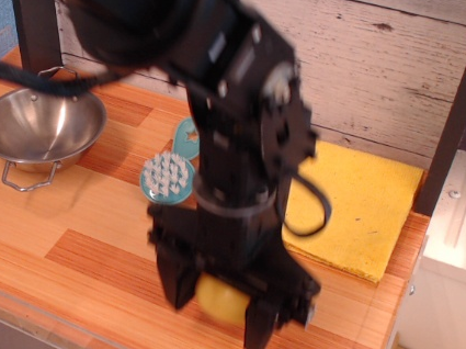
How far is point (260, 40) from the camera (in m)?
0.23
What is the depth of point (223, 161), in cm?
29.5
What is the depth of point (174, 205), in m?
0.37
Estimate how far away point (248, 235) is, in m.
0.32
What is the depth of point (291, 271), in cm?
33.6
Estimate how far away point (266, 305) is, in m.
0.34
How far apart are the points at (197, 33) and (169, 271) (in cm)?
18.4
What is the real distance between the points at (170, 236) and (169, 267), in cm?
1.7
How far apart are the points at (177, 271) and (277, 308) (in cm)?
6.2
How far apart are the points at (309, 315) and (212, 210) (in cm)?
8.6
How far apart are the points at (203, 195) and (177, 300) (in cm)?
10.0
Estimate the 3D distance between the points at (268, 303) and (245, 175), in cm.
8.3
